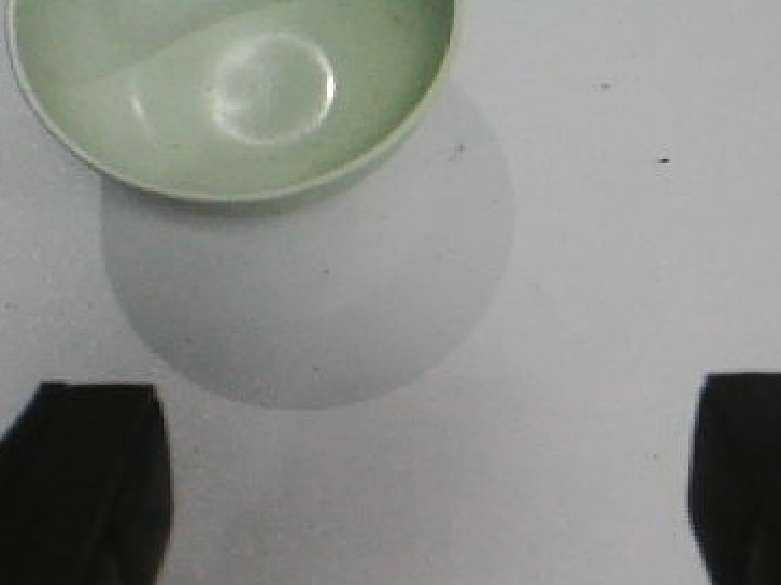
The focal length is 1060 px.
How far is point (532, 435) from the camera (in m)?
0.325
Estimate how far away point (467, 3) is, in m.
0.393
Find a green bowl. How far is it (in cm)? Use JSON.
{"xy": [235, 22], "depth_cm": 38.4}
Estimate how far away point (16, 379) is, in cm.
32.6
